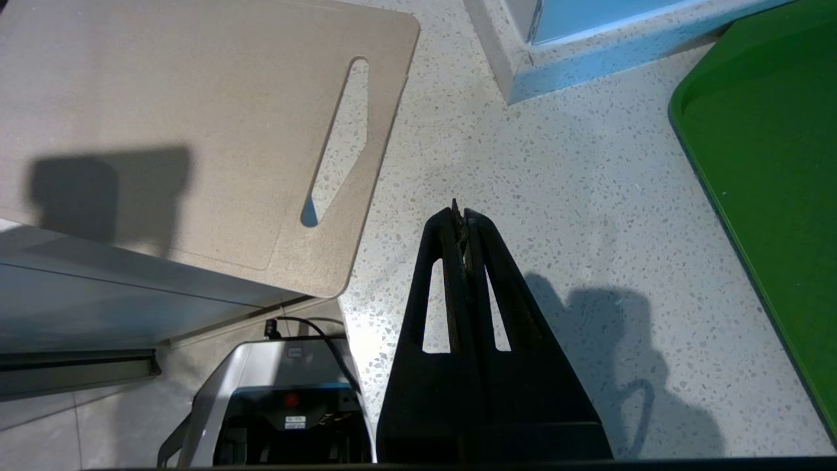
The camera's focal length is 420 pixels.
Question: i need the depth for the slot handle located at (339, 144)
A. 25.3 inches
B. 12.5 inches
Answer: B. 12.5 inches

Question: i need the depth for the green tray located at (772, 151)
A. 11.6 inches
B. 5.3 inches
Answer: A. 11.6 inches

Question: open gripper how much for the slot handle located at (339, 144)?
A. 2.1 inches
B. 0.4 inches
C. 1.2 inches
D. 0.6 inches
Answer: C. 1.2 inches

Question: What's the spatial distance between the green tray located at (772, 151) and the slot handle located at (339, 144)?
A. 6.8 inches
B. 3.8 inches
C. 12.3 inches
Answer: C. 12.3 inches

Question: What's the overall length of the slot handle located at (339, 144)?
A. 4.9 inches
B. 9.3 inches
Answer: A. 4.9 inches

